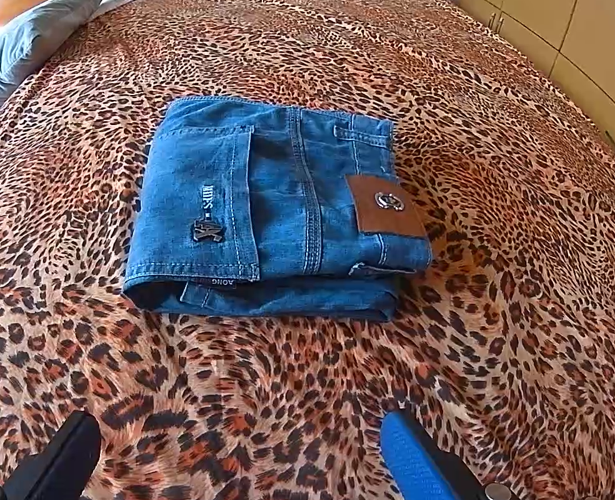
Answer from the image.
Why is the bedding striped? It isn't striped; it's leopard print.
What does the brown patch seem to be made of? It seems to be made of leather or a leather-like material.
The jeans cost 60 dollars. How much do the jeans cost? 60 dollars.
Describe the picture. A folded pair of blue jeans lies on a leopard-print bed cover, with two gripper fingers at the bottom edge.
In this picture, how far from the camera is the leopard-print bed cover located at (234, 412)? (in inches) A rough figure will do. ~9 inches
